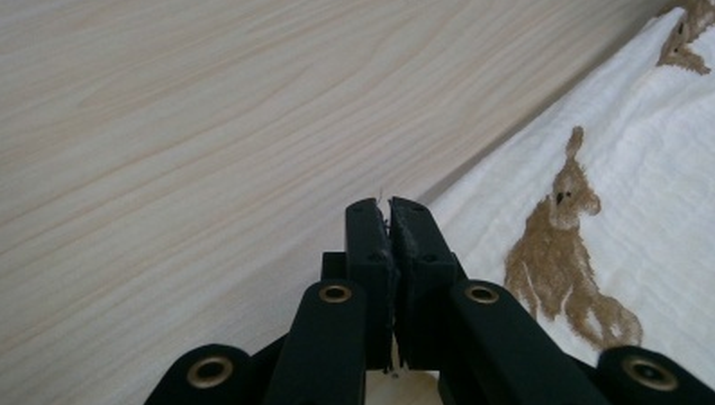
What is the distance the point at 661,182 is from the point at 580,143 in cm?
3.9

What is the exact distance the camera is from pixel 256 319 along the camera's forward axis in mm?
139

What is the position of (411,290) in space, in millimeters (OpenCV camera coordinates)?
(11, 18, 80)

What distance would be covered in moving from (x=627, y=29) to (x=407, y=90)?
0.161 meters

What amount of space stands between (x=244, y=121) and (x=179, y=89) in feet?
0.142

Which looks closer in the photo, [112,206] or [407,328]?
[407,328]

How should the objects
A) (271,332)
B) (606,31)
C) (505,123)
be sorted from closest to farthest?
(271,332) → (505,123) → (606,31)

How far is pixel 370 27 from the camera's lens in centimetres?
24.2

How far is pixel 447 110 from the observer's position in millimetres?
204

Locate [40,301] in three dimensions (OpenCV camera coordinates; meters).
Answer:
(-0.115, 0.036, 0.138)

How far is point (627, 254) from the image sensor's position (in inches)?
6.33

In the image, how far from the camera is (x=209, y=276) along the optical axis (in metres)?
0.147

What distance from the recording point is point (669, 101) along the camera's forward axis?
0.689 ft

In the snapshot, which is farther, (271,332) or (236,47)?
(236,47)

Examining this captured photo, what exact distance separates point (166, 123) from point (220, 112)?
26 mm

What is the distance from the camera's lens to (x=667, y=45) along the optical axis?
23.0 cm

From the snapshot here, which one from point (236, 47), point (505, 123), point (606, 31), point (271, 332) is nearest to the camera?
point (271, 332)

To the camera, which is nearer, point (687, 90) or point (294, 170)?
point (294, 170)

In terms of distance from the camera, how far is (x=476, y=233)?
0.159m

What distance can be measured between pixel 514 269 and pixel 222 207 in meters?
0.119

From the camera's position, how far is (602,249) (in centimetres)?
16.0

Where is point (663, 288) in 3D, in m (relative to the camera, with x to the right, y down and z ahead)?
(0.120, 0.034, 0.154)

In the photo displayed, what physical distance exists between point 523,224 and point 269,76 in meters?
0.148
